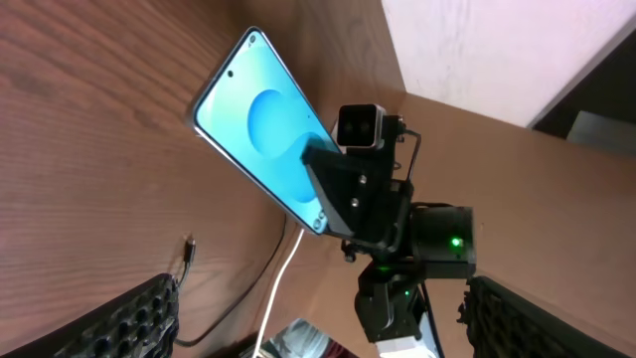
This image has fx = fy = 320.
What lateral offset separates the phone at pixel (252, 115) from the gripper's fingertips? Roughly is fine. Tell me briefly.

Probably 0.04 m left.

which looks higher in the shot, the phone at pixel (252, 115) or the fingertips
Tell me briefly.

The phone at pixel (252, 115) is higher in the shot.

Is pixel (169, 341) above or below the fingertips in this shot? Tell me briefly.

Pixel (169, 341) appears below the fingertips in the shot.

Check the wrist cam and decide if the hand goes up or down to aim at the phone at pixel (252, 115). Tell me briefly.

Up, as the camera sees it.

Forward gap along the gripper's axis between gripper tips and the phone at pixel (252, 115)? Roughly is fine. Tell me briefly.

About 0.10 m along the axis.

